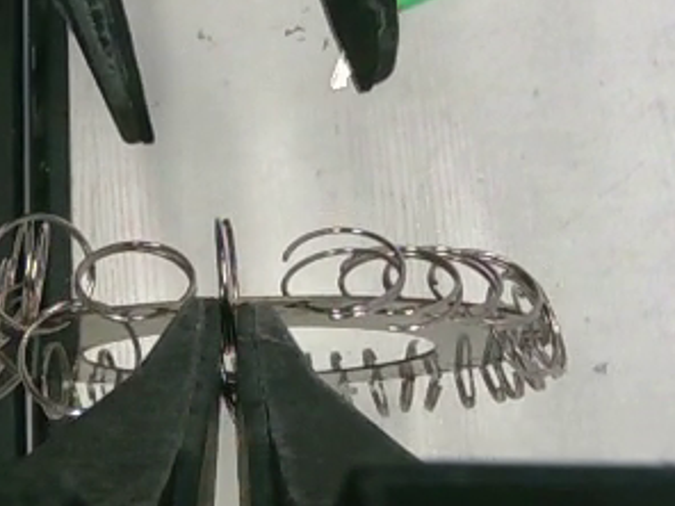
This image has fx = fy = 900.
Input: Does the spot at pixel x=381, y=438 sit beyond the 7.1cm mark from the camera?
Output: yes
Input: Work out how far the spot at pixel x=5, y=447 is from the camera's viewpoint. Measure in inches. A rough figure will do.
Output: 15in
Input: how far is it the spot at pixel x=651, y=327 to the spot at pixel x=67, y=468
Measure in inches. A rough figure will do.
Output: 14in
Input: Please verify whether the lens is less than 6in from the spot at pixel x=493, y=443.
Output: no
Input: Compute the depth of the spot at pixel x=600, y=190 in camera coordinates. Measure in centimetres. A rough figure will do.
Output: 40cm
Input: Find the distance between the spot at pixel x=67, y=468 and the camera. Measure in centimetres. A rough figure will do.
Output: 8cm
